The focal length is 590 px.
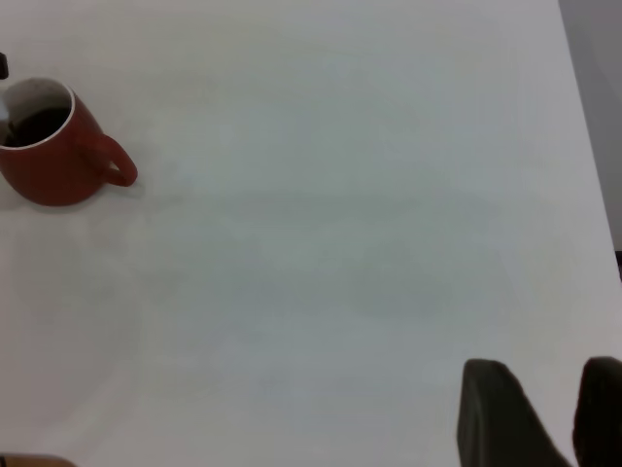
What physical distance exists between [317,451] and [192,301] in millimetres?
165

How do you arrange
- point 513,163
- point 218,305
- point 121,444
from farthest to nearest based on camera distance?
point 513,163 > point 218,305 > point 121,444

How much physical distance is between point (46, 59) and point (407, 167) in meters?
0.411

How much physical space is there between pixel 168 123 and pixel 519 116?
36.4cm

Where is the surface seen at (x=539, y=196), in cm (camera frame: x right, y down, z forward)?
(22.4, -4.1, 57.1)

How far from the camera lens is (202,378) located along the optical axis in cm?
48.4

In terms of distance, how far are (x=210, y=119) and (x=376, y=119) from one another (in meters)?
0.173

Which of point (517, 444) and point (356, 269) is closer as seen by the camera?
point (517, 444)

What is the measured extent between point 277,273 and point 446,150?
0.217 metres

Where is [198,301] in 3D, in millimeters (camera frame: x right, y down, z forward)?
(-94, 55, 517)

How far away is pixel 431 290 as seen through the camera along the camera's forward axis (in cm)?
52.3

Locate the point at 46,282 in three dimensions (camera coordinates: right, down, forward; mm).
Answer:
(-229, 39, 527)

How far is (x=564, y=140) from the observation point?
1.980ft

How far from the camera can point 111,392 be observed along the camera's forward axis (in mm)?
479

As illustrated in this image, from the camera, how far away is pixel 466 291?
0.522m

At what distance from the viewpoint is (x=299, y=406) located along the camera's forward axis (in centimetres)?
47.4

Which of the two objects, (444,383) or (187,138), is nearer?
(444,383)

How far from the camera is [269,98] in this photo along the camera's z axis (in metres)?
0.630

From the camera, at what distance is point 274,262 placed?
536mm

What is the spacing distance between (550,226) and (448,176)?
0.104 meters

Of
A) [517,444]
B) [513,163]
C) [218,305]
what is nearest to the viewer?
[517,444]

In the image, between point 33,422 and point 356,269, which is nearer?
point 33,422

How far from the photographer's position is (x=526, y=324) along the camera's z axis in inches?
20.00
